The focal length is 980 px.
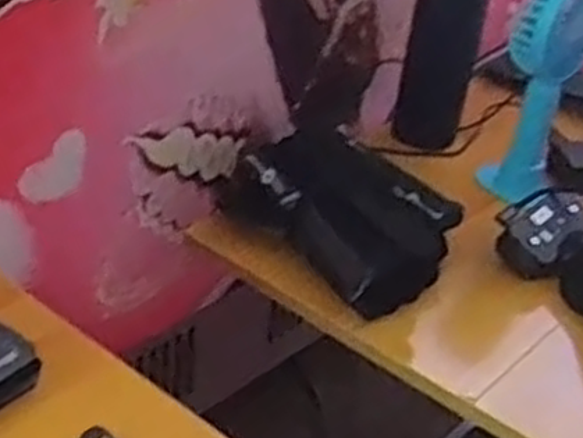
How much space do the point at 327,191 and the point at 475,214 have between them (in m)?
0.224

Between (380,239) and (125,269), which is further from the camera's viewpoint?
(125,269)

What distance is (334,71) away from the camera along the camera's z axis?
1.018 metres

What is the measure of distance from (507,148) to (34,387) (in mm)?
556

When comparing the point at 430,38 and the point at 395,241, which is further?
the point at 430,38

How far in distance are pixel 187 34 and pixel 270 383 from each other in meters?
0.742

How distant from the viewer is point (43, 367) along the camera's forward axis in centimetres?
62.7

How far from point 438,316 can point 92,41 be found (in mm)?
481

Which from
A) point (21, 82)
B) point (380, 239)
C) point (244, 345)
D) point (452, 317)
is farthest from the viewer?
point (244, 345)

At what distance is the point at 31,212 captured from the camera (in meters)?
0.813

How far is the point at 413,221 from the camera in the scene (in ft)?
2.715

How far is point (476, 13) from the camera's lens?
0.934 meters

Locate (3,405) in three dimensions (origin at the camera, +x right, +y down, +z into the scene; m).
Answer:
(-0.180, 0.116, 0.599)

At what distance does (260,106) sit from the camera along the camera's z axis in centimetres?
94.8

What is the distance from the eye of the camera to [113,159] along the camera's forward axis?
0.827 m

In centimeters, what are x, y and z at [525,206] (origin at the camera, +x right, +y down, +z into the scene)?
(20.8, -1.1, 88.9)

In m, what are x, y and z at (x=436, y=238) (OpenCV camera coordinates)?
(0.120, 0.017, 0.827)

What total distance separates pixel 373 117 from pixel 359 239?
292 millimetres

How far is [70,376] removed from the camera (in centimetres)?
63.0

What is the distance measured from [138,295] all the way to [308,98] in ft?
0.862

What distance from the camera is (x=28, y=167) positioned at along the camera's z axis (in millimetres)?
763

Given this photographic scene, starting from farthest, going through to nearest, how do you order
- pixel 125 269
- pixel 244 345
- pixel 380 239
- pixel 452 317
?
pixel 244 345 > pixel 452 317 > pixel 125 269 > pixel 380 239

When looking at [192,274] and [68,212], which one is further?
[192,274]
